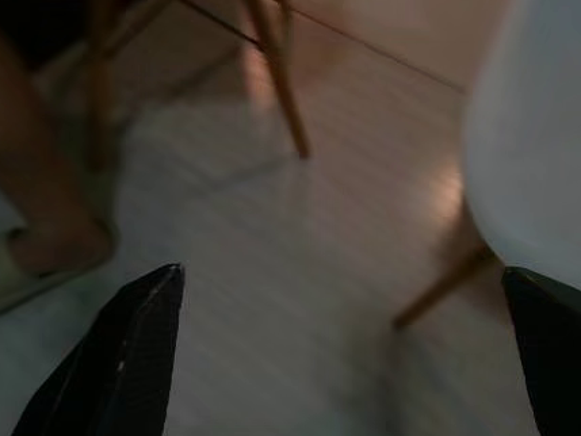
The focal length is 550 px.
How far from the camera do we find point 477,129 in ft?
1.595

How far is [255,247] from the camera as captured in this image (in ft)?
2.940

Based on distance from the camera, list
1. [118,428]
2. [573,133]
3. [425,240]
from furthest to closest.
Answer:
[425,240] → [573,133] → [118,428]

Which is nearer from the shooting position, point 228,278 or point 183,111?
point 228,278

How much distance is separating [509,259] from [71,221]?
58.7 cm

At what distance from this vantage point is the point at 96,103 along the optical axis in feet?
2.812

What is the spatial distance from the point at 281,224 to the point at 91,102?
351 mm

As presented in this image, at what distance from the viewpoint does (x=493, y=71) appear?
1.656ft

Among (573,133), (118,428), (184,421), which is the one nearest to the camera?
(118,428)

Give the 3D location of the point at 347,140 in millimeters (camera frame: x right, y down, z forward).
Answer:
(102, -141, 997)

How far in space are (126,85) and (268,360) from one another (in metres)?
0.590

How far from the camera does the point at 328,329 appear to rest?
0.832m

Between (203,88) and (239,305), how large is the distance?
439 mm

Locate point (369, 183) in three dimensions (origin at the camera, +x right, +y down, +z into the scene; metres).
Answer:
(0.135, -0.060, 0.951)

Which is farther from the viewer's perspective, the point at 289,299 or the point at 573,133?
the point at 289,299

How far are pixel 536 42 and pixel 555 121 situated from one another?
84 millimetres

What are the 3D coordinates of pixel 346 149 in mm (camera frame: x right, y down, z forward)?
(99, -122, 987)

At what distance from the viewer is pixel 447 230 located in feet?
2.977

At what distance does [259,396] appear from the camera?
0.786 m

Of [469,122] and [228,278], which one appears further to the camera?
[228,278]

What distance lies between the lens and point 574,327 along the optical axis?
85mm

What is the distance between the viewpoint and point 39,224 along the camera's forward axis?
766mm

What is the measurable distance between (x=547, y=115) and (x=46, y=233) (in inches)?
25.42
